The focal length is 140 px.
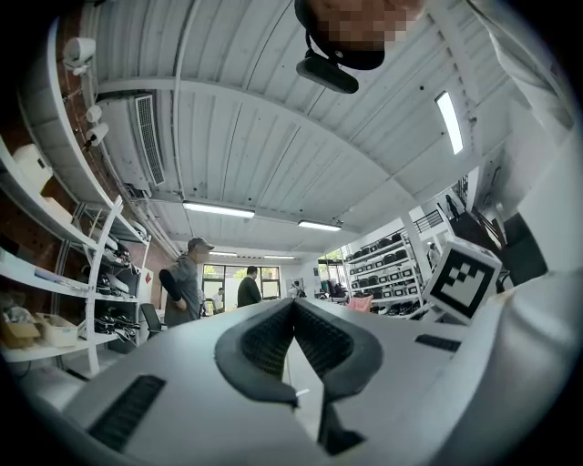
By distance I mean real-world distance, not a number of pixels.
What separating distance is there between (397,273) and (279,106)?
3772 millimetres

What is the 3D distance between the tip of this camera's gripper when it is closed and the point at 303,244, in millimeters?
4781

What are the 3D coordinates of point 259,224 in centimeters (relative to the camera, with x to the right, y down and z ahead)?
(-82.2, -19.6, 330.6)

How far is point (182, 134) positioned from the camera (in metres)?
1.18

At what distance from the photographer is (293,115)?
110.4 cm

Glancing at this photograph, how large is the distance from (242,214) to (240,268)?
3.29 meters

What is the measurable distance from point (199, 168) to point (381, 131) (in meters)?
2.63

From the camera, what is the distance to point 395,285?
107.67 inches

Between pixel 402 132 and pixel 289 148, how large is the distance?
1679mm

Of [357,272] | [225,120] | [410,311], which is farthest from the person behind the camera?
[357,272]

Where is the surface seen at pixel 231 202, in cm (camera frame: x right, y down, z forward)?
(-116.5, -57.3, 247.5)

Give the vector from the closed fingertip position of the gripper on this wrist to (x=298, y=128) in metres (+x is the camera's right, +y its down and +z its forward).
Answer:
(0.059, -1.298, 1.308)

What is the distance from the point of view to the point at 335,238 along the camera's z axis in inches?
186.60

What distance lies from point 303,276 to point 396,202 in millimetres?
4093

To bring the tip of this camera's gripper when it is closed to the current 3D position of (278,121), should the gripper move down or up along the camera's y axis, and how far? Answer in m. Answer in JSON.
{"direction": "up", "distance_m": 1.329}

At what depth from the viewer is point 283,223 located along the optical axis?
3.39 meters

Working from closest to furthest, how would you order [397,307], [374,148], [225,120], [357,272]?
1. [225,120]
2. [374,148]
3. [397,307]
4. [357,272]

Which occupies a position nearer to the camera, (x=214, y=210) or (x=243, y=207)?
(x=214, y=210)

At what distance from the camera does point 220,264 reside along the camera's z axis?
15.275ft

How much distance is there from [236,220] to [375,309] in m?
4.22

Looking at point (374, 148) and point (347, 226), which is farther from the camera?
point (347, 226)

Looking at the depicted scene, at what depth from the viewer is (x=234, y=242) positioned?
155.75 inches

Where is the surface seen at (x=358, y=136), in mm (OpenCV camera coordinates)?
(882, -1296, 1520)

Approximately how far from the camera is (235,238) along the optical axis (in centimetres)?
382.2

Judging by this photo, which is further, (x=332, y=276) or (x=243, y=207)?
(x=332, y=276)

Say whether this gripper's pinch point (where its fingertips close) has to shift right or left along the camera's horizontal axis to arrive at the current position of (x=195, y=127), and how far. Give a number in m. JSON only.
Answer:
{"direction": "left", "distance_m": 1.140}

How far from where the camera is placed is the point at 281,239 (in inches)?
167.84
